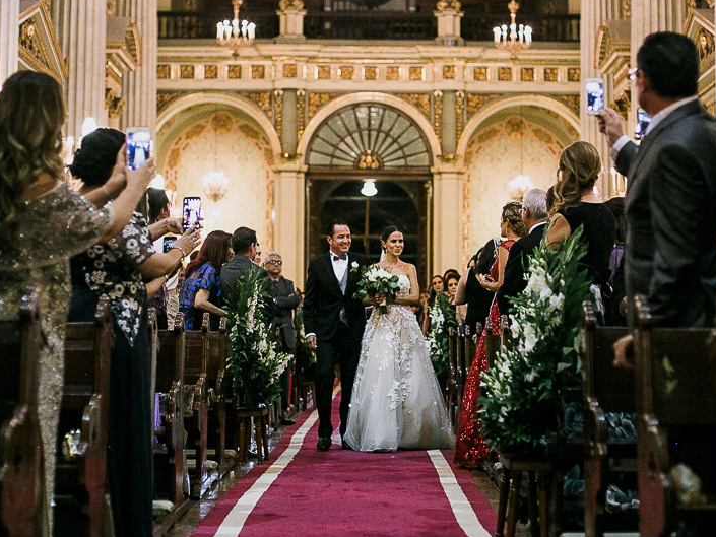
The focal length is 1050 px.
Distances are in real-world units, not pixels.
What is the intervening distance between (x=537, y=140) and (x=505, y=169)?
873 mm

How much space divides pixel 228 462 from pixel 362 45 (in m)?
13.3

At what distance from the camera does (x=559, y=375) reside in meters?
4.38

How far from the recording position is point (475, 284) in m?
8.26

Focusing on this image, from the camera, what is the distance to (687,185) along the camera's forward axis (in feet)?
10.1

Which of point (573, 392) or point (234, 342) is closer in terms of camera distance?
point (573, 392)

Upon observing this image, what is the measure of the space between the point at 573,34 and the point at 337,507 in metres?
15.6

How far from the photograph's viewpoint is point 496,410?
14.6ft

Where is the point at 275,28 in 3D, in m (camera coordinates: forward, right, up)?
(19.96, -1.57, 4.59)

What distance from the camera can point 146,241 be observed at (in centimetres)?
394

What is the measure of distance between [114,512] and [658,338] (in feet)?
7.10

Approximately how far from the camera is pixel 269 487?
6375mm

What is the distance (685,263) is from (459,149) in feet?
53.0

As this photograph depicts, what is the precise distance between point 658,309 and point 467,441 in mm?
4062

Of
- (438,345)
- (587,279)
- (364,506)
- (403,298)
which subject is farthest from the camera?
(438,345)

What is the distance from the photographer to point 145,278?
420 centimetres

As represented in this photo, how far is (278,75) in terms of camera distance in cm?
1918

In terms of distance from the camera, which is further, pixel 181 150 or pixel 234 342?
pixel 181 150

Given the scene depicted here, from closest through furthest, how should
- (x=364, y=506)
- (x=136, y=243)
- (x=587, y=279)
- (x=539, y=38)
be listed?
(x=136, y=243)
(x=587, y=279)
(x=364, y=506)
(x=539, y=38)

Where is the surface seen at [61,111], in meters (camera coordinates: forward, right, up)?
(3.20, -0.90, 0.48)

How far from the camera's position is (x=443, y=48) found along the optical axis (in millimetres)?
19078

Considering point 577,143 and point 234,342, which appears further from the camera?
point 234,342

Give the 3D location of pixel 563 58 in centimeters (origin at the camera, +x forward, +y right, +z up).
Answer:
(1909, 378, 388)
